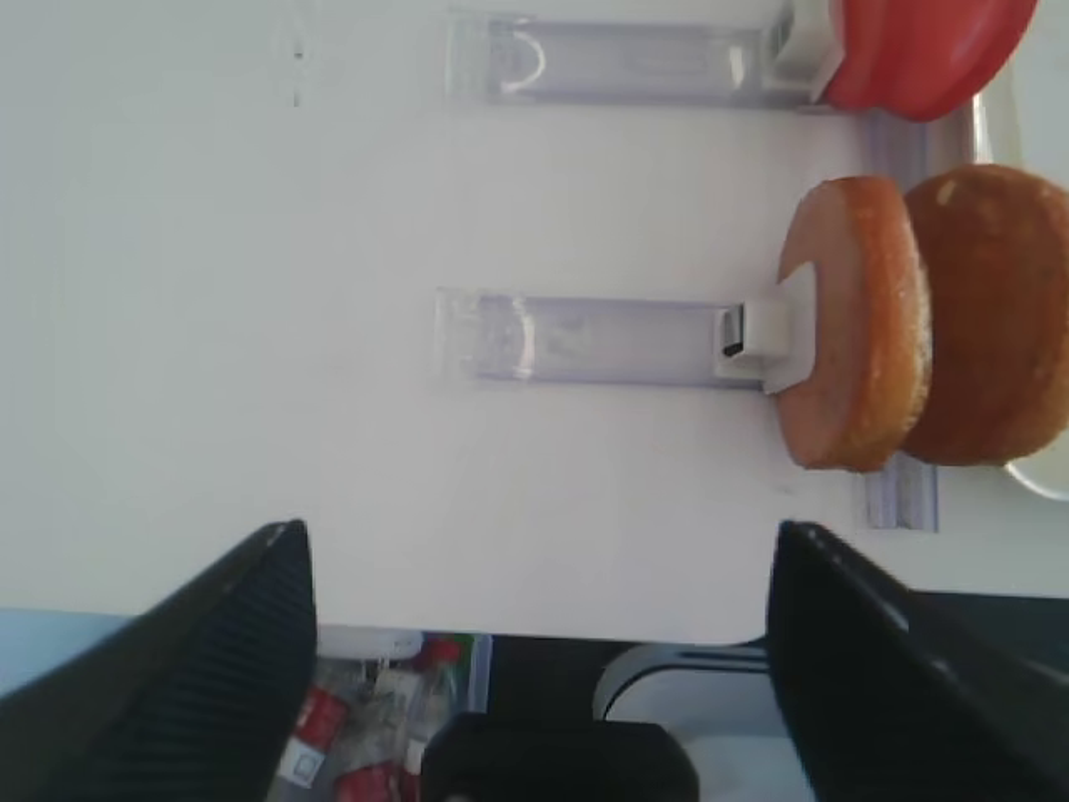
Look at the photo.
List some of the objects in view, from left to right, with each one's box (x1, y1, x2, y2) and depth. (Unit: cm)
- clear plastic strip: [438, 289, 760, 389]; 31.6 cm
- clear plastic strip: [448, 12, 812, 109]; 33.2 cm
- white plastic clip: [713, 262, 817, 394]; 27.2 cm
- white plastic clip: [760, 0, 845, 102]; 29.7 cm
- brown bread bun: [777, 177, 930, 471]; 22.1 cm
- red plastic object: [823, 0, 1037, 120]; 28.1 cm
- clear plastic strip: [860, 109, 985, 533]; 31.0 cm
- brown bread bun: [905, 165, 1069, 464]; 24.1 cm

